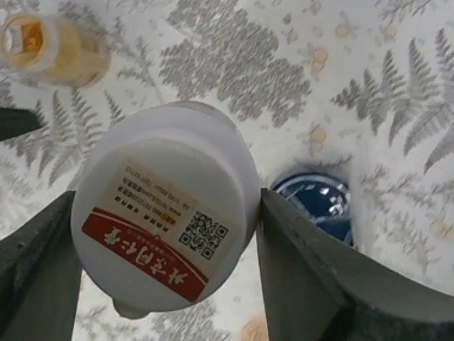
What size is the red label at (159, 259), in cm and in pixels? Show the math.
Real span: about 3.1 cm
Opposite edges: (91, 214), (203, 289)
Span in the image = sqrt((203 - 91)^2 + (289 - 214)^2) = 135 px
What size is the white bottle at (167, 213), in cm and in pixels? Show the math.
Real span: about 4.6 cm
Opposite edges: (129, 117), (202, 298)
Span in the image = sqrt((202 - 129)^2 + (298 - 117)^2) = 195 px
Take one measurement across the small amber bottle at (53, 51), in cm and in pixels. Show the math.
Real span: about 4.6 cm
Opposite edges: (46, 81), (62, 20)
Span in the image = sqrt((62 - 46)^2 + (81 - 20)^2) = 63 px
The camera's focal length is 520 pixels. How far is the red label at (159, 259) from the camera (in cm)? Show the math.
Distance from the camera = focal length * real span / span in the image = 520 * 3.1 / 135 = 11.9 cm
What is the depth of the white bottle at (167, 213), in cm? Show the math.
Distance from the camera = focal length * real span / span in the image = 520 * 4.6 / 195 = 12.3 cm
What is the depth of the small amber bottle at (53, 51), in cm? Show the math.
Distance from the camera = focal length * real span / span in the image = 520 * 4.6 / 63 = 38.0 cm
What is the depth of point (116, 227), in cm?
11.8
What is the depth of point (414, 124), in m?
0.37
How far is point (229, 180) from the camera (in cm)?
11.4
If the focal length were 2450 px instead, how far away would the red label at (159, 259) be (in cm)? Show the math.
Distance from the camera = focal length * real span / span in the image = 2450 * 3.1 / 135 = 56.3 cm
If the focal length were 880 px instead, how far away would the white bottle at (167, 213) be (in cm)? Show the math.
Distance from the camera = focal length * real span / span in the image = 880 * 4.6 / 195 = 20.8 cm
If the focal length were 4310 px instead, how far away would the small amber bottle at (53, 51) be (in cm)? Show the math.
Distance from the camera = focal length * real span / span in the image = 4310 * 4.6 / 63 = 314.7 cm
